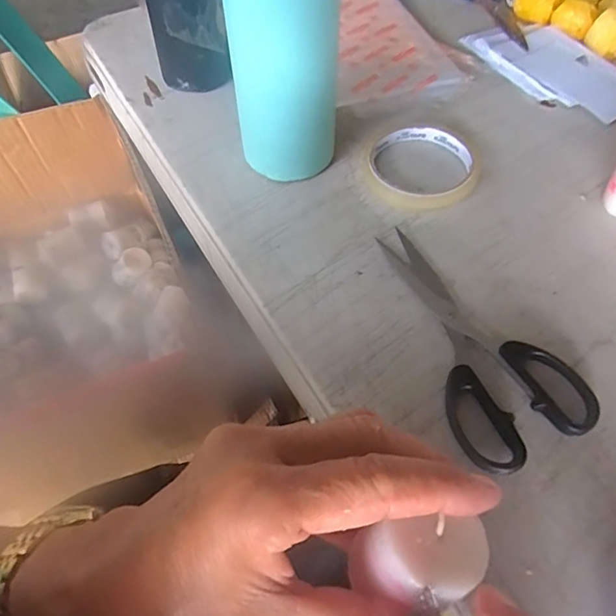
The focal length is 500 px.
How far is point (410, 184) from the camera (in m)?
0.379
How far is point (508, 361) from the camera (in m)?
0.296
